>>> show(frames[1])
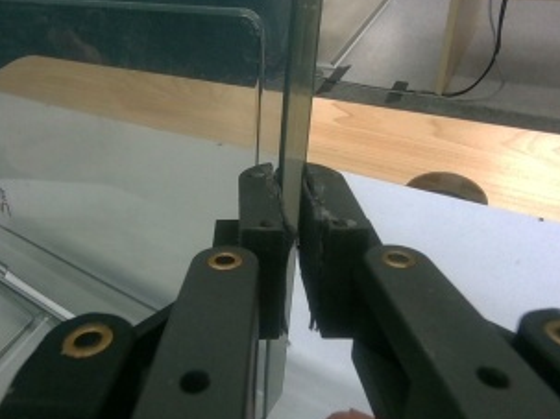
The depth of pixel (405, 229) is 22 centimetres.
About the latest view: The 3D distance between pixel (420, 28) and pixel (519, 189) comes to 184 centimetres.
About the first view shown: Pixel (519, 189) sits 26 centimetres from the camera.
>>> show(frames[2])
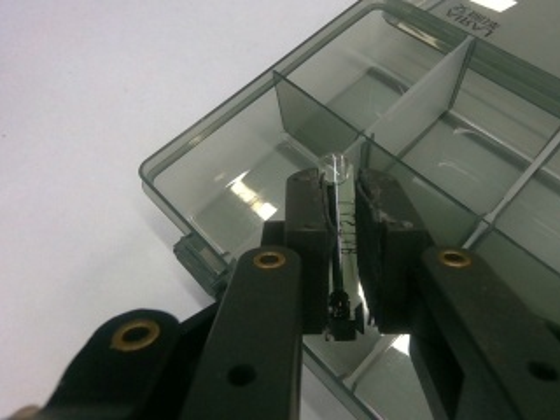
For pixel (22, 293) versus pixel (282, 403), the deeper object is pixel (22, 293).
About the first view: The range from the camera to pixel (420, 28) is 184 centimetres.
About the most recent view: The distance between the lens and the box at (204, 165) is 15 centimetres.
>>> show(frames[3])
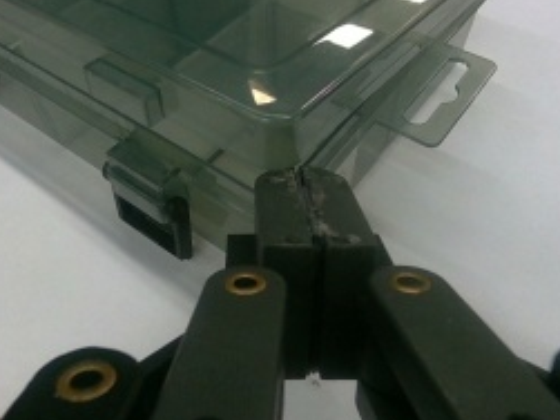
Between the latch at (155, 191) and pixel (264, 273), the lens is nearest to pixel (264, 273).
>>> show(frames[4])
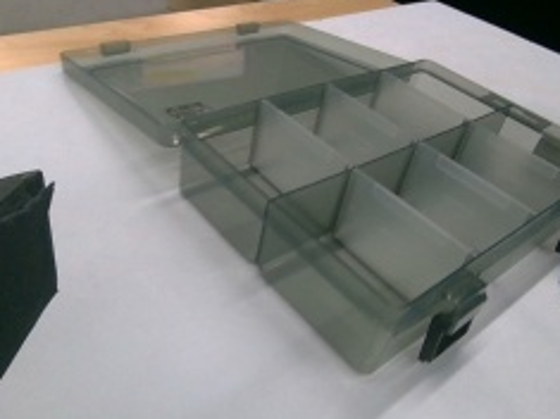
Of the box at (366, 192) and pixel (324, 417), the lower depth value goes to pixel (324, 417).
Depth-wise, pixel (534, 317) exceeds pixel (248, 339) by 4 centimetres.
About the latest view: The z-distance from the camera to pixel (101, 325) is 19 centimetres.
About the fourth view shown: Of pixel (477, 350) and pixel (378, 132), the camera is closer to pixel (477, 350).
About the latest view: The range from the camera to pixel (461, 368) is 21 centimetres.
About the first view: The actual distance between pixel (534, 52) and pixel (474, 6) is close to 34 centimetres.
